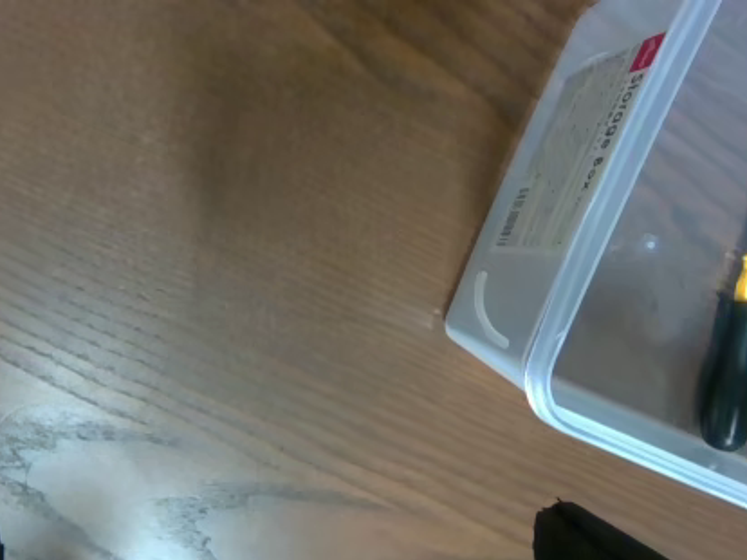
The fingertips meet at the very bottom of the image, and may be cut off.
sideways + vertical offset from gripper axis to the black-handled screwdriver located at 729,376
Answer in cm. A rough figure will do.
22 centimetres right, 8 centimetres down

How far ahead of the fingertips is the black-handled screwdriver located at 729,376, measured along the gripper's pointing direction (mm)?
183 millimetres

